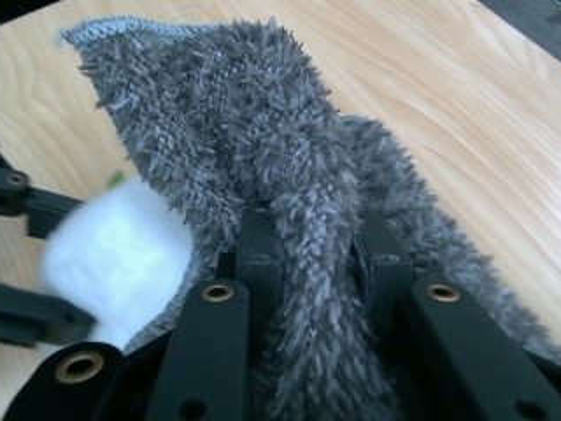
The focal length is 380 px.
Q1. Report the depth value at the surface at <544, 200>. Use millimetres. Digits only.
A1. 248

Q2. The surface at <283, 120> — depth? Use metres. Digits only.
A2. 0.097

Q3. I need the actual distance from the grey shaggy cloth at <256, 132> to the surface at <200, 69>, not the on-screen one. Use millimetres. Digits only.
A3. 30

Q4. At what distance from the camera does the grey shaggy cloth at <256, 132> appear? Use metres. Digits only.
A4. 0.097

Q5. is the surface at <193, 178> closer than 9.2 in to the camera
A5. yes

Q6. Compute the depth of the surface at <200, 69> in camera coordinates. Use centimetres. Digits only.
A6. 11.0

